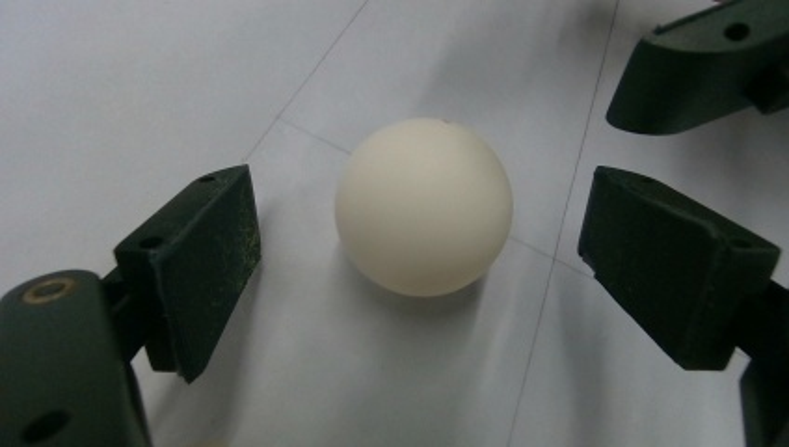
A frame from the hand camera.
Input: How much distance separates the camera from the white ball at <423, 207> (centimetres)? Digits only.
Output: 7.5
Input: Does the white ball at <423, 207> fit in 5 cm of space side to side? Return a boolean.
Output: True
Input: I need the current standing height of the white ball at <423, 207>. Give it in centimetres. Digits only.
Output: 3.9
